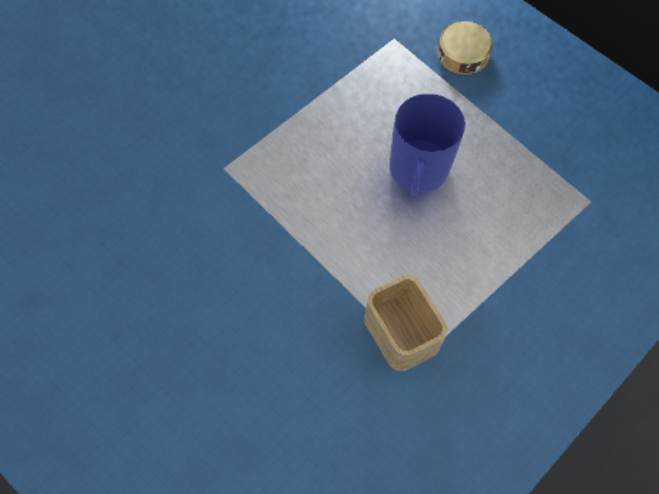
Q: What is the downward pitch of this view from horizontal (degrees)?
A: 64
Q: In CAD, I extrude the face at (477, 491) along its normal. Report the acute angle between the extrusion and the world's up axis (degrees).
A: 0
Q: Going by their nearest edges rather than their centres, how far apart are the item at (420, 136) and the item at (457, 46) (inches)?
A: 5
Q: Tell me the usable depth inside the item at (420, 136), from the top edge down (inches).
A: 4
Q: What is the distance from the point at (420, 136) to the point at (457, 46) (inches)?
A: 7
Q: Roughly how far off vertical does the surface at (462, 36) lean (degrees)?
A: 90
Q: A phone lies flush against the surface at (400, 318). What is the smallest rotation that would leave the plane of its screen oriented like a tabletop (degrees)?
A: 0
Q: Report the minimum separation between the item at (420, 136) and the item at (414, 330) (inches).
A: 5
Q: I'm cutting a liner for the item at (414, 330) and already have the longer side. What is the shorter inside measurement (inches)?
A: 3
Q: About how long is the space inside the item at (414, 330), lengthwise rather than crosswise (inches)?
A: 4
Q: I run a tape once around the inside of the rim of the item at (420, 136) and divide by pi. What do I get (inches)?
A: 4
